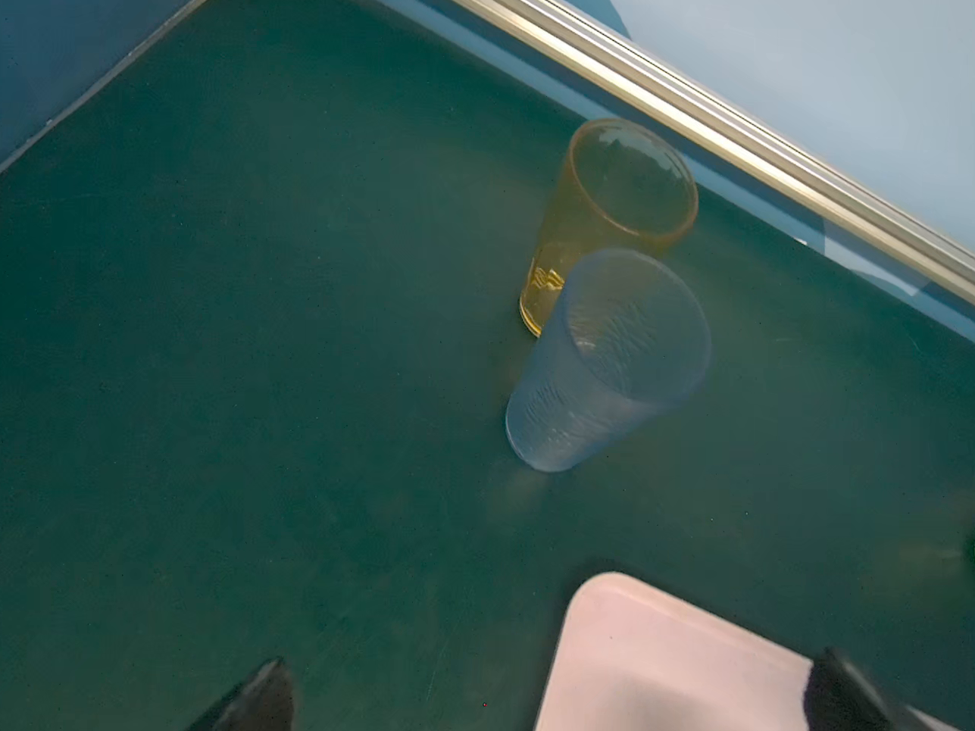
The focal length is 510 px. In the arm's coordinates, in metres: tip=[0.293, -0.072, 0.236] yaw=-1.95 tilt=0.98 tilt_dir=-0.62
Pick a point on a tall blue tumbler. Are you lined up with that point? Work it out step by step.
Tall blue tumbler: pixel (567, 418)
Where the gripper would land if lowered straight down: (405, 666)
Offset right in the image ≈ 0.062 m
Offset up in the image ≈ 0.111 m
Image right, in the arm's axes = (cos(yaw), sin(yaw)) = (cos(-1.95), sin(-1.95)) = (-0.370, -0.929)
Image up, in the arm's axes = (-sin(yaw), cos(yaw)) = (0.929, -0.370)
Move = offset right × image right + offset up × image up = 0.062 × (-0.370, -0.929) + 0.111 × (0.929, -0.370) = (0.080, -0.099) m
Target = tip + move = (0.293, -0.072) + (0.080, -0.099) = (0.373, -0.171) m
Length of the move = √(0.080² + (-0.099)²) = 0.127 m
Lined up (within 0.02 m)? 0.127 ≥ 0.02, so no
